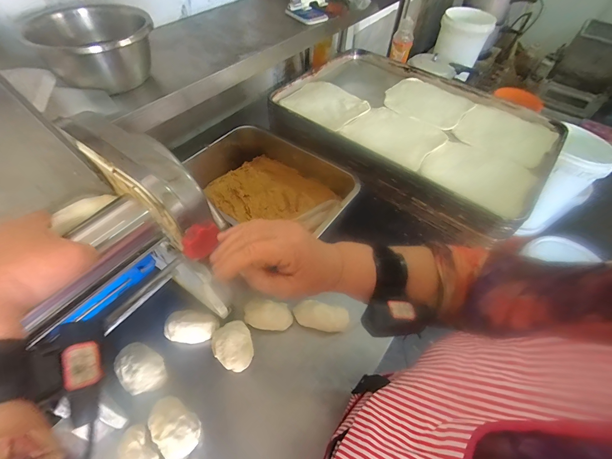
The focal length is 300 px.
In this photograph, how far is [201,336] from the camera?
550 millimetres

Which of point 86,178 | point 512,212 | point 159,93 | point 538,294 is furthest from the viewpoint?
point 512,212

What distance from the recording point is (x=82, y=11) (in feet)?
1.664

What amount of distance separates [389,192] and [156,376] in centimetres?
55.7

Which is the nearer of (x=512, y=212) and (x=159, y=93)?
(x=159, y=93)

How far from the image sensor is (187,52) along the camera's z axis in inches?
24.94

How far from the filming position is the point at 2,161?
334mm

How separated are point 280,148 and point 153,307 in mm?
440

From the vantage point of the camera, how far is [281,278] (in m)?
0.279

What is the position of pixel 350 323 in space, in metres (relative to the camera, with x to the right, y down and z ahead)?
(0.082, 0.174, 0.552)

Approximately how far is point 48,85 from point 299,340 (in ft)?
2.018

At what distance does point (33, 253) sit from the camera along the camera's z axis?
21.2 centimetres

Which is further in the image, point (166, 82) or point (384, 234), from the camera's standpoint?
point (384, 234)

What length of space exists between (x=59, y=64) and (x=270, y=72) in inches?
31.08

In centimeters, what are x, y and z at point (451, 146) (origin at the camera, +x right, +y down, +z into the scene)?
(32.7, -18.7, 67.1)

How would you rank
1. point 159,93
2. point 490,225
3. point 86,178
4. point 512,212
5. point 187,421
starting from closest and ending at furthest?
point 86,178 < point 187,421 < point 490,225 < point 159,93 < point 512,212

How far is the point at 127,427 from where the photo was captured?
1.505 feet

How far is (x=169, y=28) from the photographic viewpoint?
2.286ft

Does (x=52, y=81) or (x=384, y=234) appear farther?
(x=384, y=234)

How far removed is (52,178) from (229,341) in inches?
13.85

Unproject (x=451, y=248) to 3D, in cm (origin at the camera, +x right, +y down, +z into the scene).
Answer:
(17.3, 2.3, 35.5)

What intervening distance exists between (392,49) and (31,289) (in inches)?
47.52

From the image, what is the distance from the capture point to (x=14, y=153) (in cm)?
34.0
